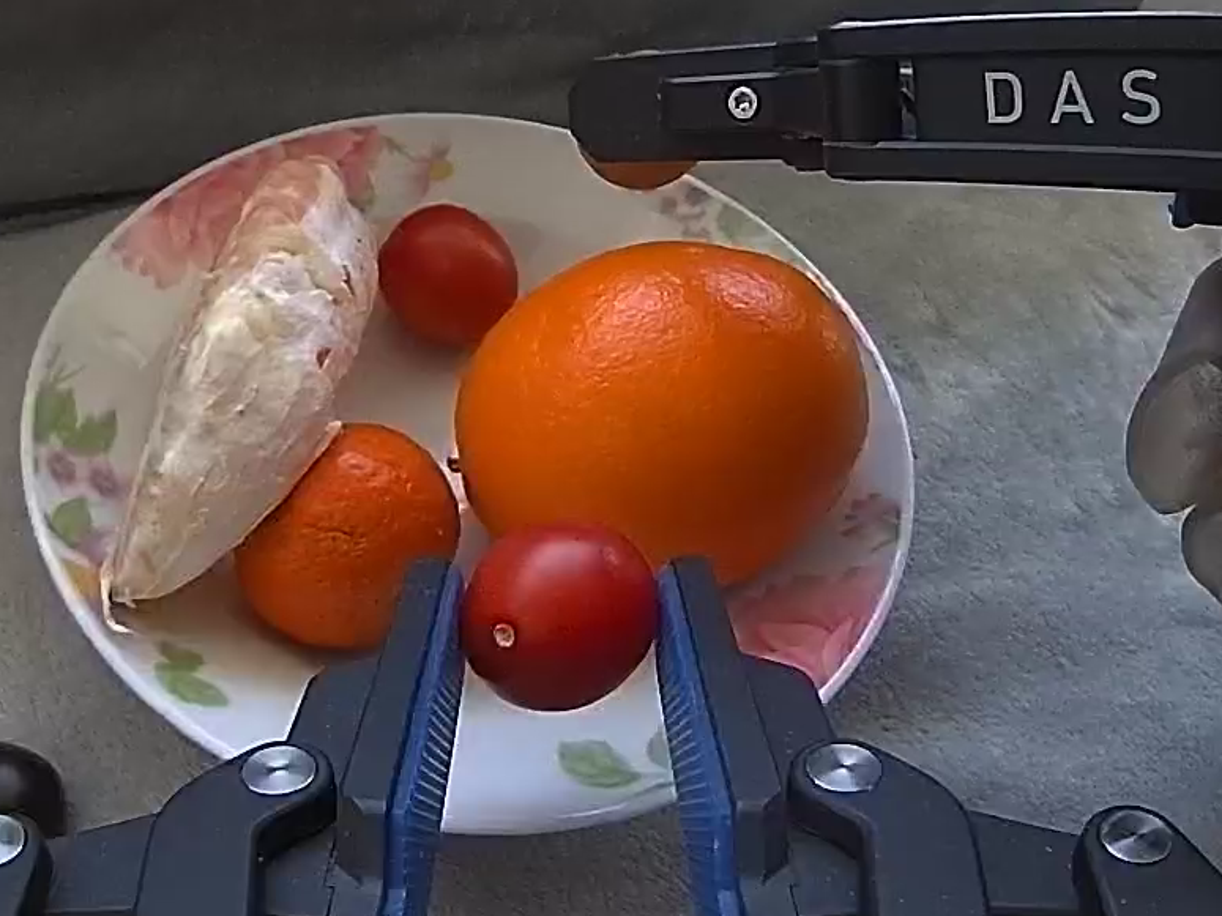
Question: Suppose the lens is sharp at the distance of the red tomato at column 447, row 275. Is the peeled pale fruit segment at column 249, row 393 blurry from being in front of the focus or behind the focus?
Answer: in front of the focus

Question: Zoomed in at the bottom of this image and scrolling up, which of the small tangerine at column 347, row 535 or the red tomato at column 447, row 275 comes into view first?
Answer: the small tangerine

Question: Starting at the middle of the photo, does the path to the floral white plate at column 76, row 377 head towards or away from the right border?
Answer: away from

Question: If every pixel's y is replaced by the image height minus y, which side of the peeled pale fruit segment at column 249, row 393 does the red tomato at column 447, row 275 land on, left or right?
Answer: right

